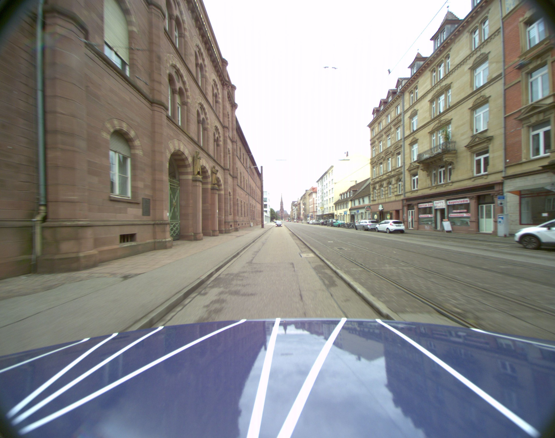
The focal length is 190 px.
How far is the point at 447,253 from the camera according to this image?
317 inches

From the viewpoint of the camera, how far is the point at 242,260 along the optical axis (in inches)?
333

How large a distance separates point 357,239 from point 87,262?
14.2 metres

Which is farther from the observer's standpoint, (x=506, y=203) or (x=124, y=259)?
(x=506, y=203)

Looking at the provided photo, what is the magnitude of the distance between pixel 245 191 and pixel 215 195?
21384 millimetres

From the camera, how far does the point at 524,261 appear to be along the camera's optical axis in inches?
264

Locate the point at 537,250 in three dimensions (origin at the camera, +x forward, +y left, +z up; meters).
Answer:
(8.59, -11.41, -1.31)

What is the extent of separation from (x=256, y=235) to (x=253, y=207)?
32.1 meters

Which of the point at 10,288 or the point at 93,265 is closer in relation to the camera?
the point at 10,288

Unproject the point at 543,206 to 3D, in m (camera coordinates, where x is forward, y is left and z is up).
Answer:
(13.03, -17.76, 0.96)

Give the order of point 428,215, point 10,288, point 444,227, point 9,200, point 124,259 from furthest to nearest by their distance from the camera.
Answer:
point 428,215, point 444,227, point 124,259, point 9,200, point 10,288

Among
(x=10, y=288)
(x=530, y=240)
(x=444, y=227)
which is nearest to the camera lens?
(x=10, y=288)

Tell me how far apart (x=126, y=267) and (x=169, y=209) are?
15.1ft

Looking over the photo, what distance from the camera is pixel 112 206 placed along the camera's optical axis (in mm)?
7347

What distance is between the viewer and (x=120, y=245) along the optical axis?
8140mm

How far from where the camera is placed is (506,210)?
13980 millimetres

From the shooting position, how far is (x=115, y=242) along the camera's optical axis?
7.31m

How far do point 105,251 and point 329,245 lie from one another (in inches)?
392

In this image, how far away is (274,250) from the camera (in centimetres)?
1135

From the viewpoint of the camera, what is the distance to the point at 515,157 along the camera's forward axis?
13.5m

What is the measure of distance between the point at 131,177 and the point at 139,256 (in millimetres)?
3466

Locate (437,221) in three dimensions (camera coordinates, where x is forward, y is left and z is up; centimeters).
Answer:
(2058, -1683, -8)
